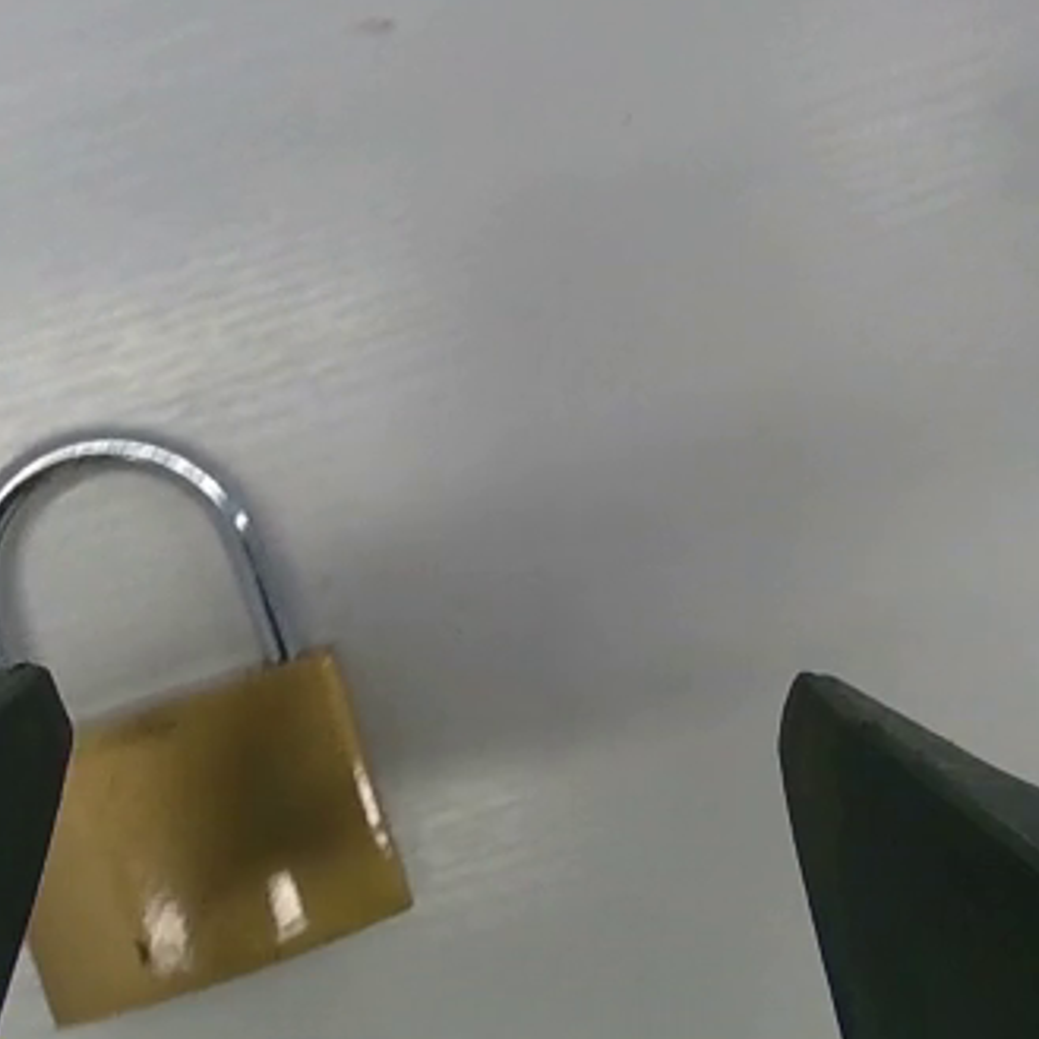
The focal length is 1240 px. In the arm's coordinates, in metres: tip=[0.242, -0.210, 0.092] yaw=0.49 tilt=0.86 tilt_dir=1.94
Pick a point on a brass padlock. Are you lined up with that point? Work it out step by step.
Brass padlock: pixel (216, 854)
Going straight down, the gripper lands at: (377, 623)
Gap right in the image ≈ -0.029 m
Gap up in the image ≈ -0.040 m
Image right, in the arm's axes = (cos(yaw), sin(yaw)) = (cos(0.49), sin(0.49)) = (0.882, 0.471)
Image up, in the arm's axes = (-sin(yaw), cos(yaw)) = (-0.471, 0.882)
Move = gap right × image right + gap up × image up = -0.029 × (0.882, 0.471) + (-0.040) × (-0.471, 0.882) = (-0.007, -0.049) m
New position = tip + move = (0.242, -0.210) + (-0.007, -0.049) = (0.235, -0.259) m
Length of the move = √((-0.007)² + (-0.049)²) = 0.049 m
Lined up (within 0.02 m)? 0.049 ≥ 0.02, so no
